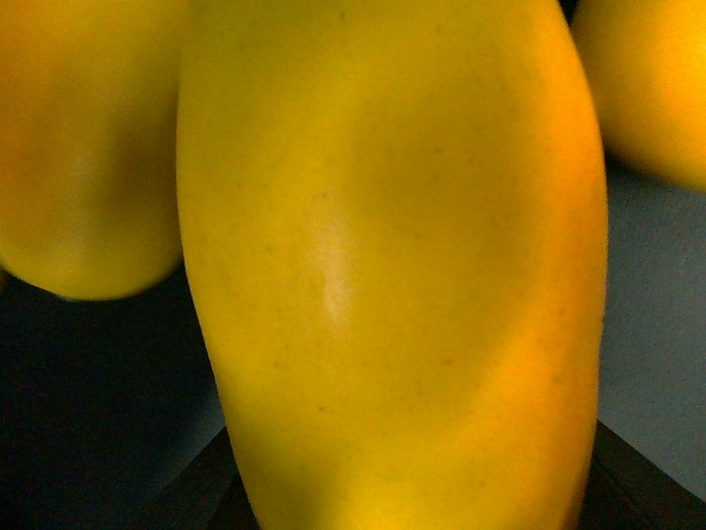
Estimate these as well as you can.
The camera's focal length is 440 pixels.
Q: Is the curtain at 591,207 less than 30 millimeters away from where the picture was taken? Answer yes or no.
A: This photo doesn't show any curtain.
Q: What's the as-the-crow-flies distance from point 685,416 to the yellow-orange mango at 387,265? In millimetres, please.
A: About 125 millimeters.
